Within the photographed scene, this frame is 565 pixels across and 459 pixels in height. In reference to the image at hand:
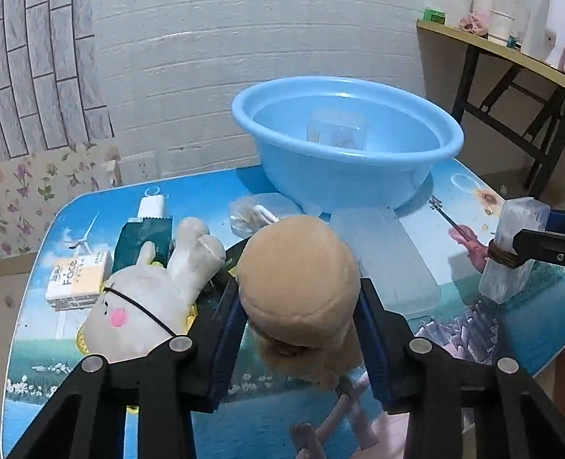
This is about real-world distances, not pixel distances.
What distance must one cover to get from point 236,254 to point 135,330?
10.8 centimetres

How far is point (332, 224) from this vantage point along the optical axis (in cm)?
26.0

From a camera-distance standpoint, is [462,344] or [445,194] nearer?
[462,344]

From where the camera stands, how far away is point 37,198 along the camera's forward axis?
0.725 m

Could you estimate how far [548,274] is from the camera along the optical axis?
0.779 ft

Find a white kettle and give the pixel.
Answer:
(550, 17)

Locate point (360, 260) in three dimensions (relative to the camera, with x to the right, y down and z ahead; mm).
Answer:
(59, 24, 227)

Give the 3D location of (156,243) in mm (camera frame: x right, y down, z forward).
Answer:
(-102, 12, 233)

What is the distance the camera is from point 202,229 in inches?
7.14

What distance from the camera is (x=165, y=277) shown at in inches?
6.82

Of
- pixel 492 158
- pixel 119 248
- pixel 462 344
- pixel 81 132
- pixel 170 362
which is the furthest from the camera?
pixel 492 158

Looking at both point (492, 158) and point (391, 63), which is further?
point (492, 158)

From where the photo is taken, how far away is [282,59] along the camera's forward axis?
0.696 m

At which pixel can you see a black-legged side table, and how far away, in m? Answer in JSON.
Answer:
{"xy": [521, 72], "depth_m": 0.656}

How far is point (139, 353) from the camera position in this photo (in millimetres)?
139

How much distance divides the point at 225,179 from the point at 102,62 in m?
0.533

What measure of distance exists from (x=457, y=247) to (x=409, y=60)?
29.98 inches

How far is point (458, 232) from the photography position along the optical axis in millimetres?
293

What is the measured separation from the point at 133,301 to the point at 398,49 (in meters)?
0.921
